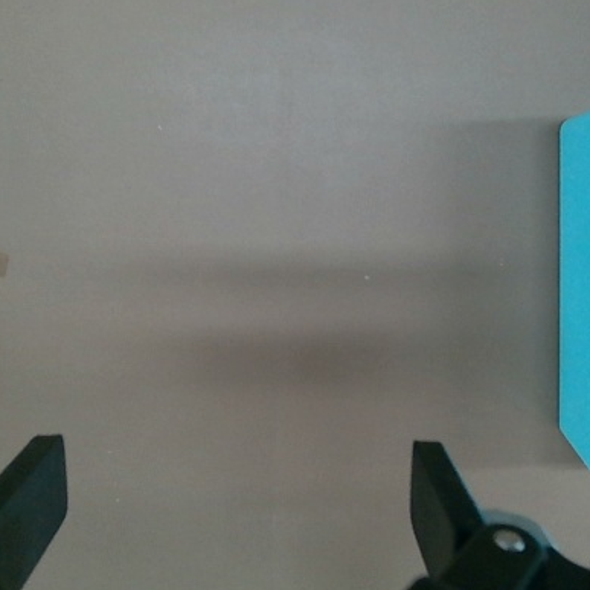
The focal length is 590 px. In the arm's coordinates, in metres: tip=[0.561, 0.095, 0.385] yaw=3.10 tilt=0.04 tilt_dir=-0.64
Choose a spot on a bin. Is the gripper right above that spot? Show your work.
Bin: pixel (584, 314)
Where the gripper would land: (279, 264)
Error right in the image: about 0.258 m
Error up in the image: about -0.037 m
Image right, in the arm's axes = (cos(yaw), sin(yaw)) = (cos(3.10), sin(3.10)) = (-0.999, 0.042)
Image up, in the arm's axes = (-sin(yaw), cos(yaw)) = (-0.042, -0.999)
Move = error right * image right + error up * image up = 0.258 * (-0.999, 0.042) + (-0.037) * (-0.042, -0.999) = (-0.256, 0.048) m
Goal = tip + move = (0.561, 0.095) + (-0.256, 0.048) = (0.305, 0.143) m
Length of the move = sqrt((-0.256)^2 + 0.048^2) = 0.260 m
Lined up (within 0.02 m)? 0.260 >= 0.02, so no
